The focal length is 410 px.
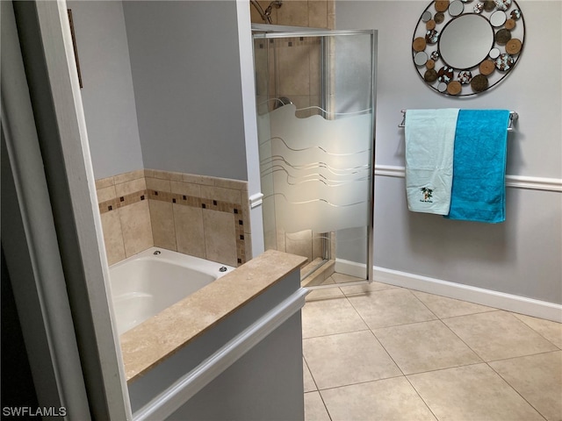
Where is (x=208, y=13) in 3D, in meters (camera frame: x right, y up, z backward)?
(-0.34, 0.92, -1.93)

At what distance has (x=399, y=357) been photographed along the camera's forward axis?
224 cm

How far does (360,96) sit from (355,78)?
109 mm

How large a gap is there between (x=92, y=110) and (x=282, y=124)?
3.43ft

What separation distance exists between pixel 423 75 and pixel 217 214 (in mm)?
1471

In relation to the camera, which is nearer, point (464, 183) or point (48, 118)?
point (48, 118)

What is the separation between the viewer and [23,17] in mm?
418

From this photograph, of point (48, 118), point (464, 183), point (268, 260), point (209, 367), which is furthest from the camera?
point (464, 183)

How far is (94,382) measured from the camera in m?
0.53

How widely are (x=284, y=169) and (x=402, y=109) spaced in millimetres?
835

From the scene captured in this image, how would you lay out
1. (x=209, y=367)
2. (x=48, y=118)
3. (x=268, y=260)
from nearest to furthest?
(x=48, y=118), (x=209, y=367), (x=268, y=260)

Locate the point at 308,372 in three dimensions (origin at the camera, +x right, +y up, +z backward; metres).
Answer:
(0.14, -0.85, -2.16)

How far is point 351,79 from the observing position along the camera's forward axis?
8.22 ft

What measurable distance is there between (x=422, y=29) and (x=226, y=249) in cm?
170

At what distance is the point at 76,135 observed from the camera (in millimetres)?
469

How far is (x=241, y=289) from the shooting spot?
105 cm

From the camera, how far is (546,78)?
7.06 feet

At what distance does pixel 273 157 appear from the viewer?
2.56 metres

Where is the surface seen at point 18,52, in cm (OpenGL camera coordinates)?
(-27, 16, -42)

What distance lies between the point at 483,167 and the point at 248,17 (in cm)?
150

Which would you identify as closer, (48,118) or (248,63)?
(48,118)

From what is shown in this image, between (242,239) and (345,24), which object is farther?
(345,24)

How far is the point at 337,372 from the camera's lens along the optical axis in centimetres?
215
